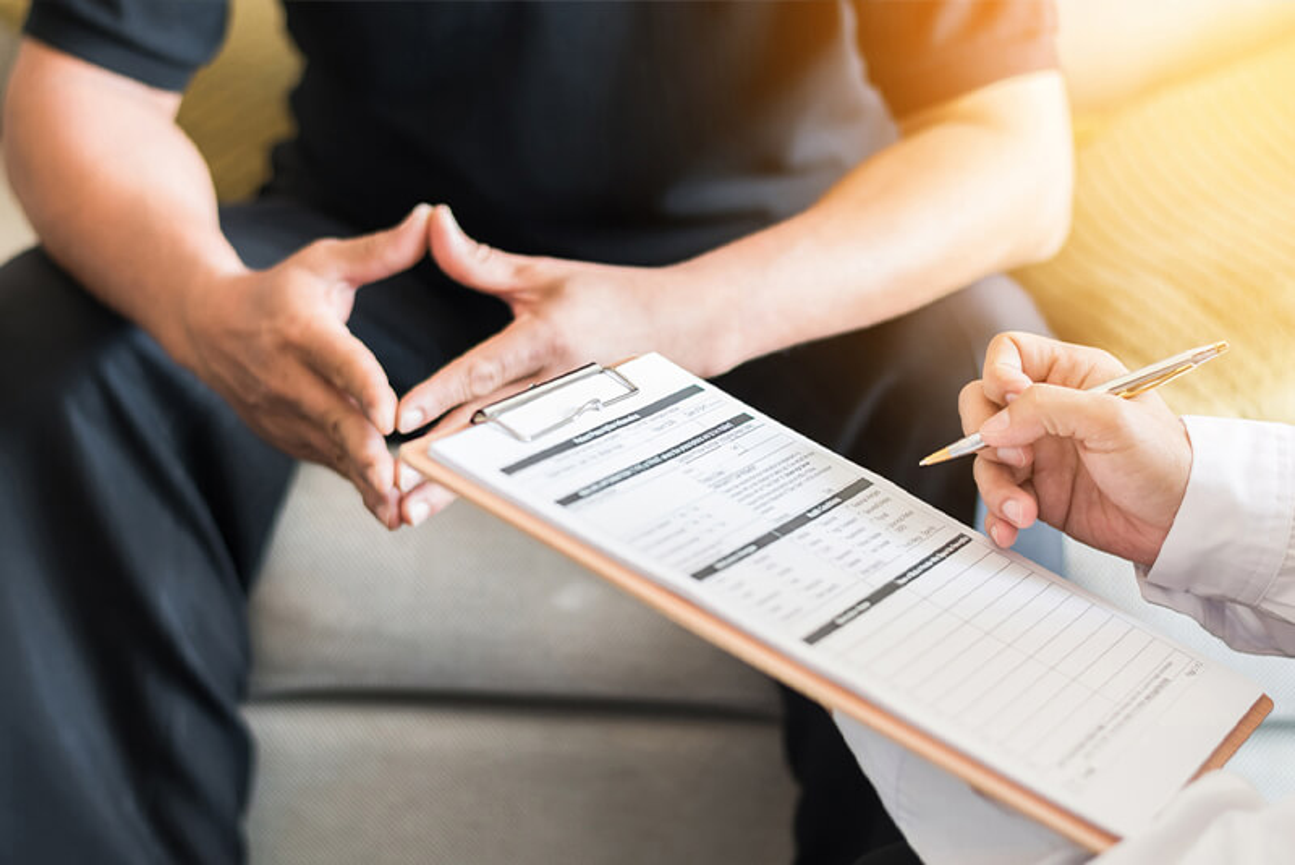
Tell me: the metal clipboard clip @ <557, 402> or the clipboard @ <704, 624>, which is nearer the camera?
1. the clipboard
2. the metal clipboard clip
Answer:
1
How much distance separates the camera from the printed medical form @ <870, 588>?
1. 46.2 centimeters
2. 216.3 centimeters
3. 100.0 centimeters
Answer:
1
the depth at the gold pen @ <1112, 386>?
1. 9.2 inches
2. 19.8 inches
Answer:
2
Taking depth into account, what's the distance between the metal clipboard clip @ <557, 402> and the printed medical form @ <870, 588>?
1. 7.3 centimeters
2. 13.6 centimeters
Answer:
2
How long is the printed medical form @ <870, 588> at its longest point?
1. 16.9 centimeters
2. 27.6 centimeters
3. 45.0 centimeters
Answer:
2
